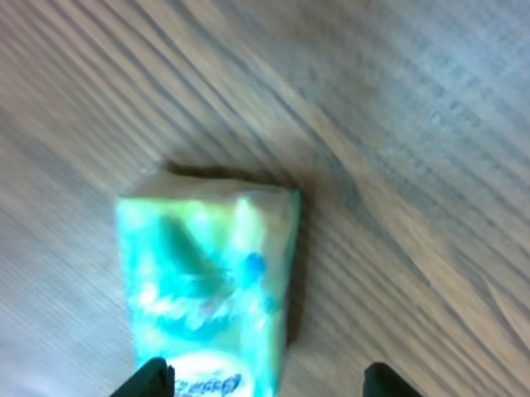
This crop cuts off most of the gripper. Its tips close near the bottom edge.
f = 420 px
**Question:** Robot, how far up or down in your own frame do you need to shift to line up with the teal plastic packet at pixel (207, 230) in cm?
**Answer:** 2.2 up

**Question:** Ignoring left-right and up-down, how far ahead of the fingers along the gripper's pointing direction is the teal plastic packet in cm?
**Answer:** 3.4

**Question:** Should the end effector go left or right so it's aligned with the teal plastic packet?
**Answer:** left

